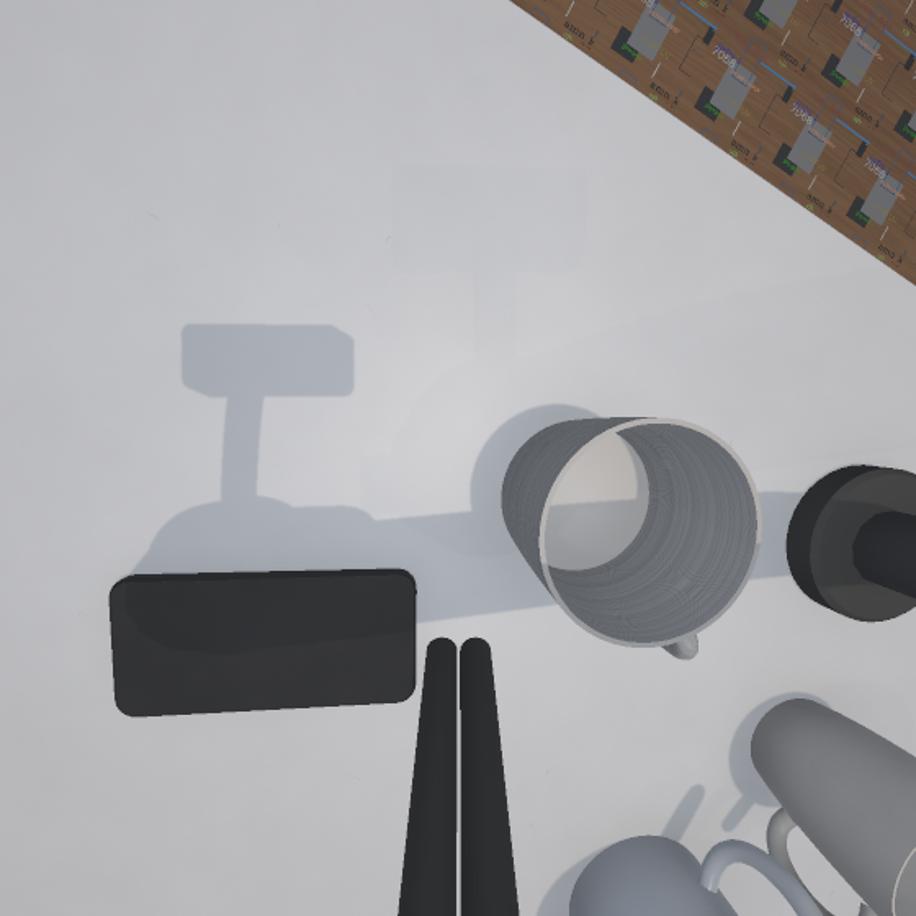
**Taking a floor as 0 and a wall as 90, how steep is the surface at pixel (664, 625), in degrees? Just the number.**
90

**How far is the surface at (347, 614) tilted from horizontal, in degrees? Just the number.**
0

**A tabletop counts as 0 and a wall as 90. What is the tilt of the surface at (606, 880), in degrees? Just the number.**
86

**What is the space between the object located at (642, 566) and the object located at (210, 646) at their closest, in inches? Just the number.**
2.2

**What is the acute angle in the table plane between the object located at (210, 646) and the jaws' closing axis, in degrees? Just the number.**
1

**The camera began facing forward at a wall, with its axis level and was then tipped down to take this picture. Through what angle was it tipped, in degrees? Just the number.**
81

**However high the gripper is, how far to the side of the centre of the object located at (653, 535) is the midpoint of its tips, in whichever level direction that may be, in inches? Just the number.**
3.3

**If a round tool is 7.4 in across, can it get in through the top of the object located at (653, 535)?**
No

